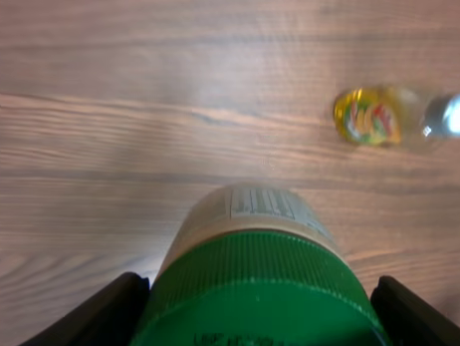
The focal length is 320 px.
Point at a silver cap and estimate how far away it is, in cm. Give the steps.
Pixel: (456, 111)
Edge pixels: (454, 94), (454, 137)
Apparent span = 137 - 94 = 43 px
True span ≈ 3.1 cm
Distance from the camera = focal length × true span / apparent span = 320 × 3.1 / 43 = 23.1 cm
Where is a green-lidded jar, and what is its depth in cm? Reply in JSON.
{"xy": [257, 292], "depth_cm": 7.1}
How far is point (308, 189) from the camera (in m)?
0.39
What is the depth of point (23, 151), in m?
0.31
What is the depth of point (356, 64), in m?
0.38
